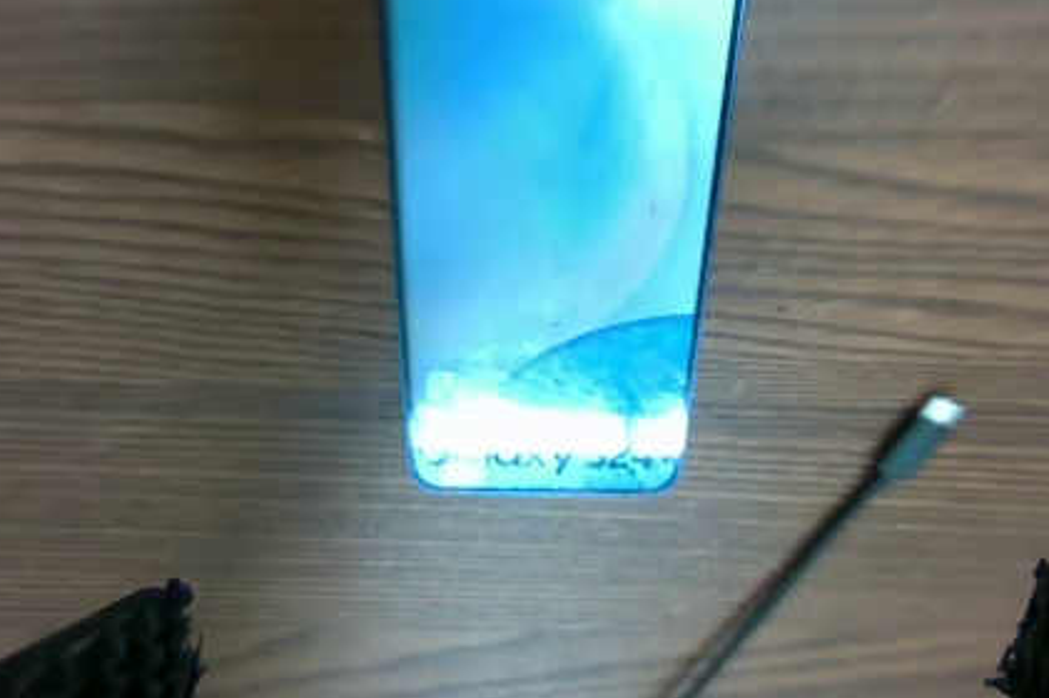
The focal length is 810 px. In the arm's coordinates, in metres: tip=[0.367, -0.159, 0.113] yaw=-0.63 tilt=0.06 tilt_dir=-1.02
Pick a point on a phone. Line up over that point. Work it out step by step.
Phone: pixel (564, 1)
Where the gripper would land: (550, 274)
Error right in the image ≈ 0.004 m
Error up in the image ≈ 0.061 m
Image right, in the arm's axes = (cos(yaw), sin(yaw)) = (cos(-0.63), sin(-0.63)) = (0.808, -0.589)
Image up, in the arm's axes = (-sin(yaw), cos(yaw)) = (0.589, 0.808)
Move = error right · image right + error up · image up = 0.004 · (0.808, -0.589) + 0.061 · (0.589, 0.808) = (0.039, 0.047) m
Target = tip + move = (0.367, -0.159) + (0.039, 0.047) = (0.406, -0.112) m
Distance to move = √(0.039² + 0.047²) = 0.061 m
Lined up before moving (within 0.02 m)? 0.061 ≥ 0.02, so no
